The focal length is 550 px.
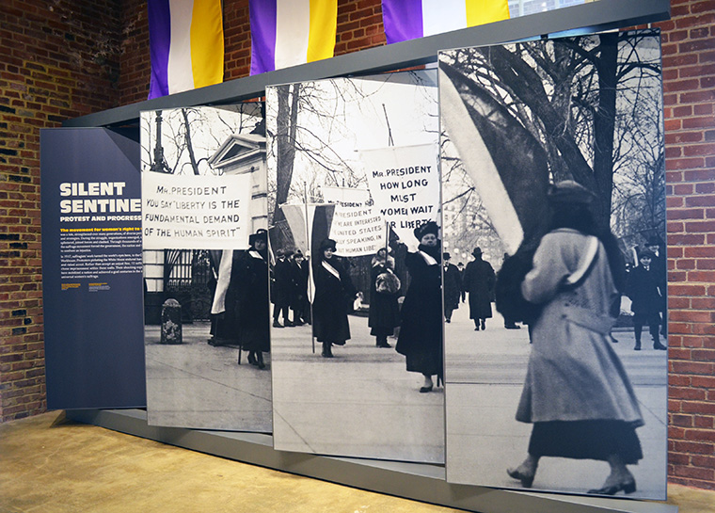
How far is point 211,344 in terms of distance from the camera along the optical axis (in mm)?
3953

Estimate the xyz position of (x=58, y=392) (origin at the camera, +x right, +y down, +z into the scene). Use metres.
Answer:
(-2.43, 1.10, 4.51)

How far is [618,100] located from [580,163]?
0.33 metres

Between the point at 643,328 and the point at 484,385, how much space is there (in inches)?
31.5

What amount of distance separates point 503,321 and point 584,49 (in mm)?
1375

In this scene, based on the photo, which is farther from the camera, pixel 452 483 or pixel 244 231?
pixel 244 231

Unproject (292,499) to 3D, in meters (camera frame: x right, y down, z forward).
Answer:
(-0.38, 1.41, 3.22)

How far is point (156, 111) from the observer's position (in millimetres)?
3973

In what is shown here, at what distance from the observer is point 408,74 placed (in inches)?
123

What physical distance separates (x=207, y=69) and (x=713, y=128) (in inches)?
152

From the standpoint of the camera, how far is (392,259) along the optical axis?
3.21 meters

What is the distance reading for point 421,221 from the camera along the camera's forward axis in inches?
124

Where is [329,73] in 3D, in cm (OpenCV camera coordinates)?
(-17, -111, 337)

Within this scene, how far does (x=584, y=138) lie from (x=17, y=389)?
504cm

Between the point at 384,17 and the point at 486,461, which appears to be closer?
the point at 486,461

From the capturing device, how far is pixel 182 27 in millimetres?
4973

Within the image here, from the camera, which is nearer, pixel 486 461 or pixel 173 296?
pixel 486 461

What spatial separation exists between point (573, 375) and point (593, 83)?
1407 mm

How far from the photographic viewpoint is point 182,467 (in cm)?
374

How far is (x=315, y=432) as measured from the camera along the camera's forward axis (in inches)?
134

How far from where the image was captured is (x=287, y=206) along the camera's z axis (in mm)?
3418
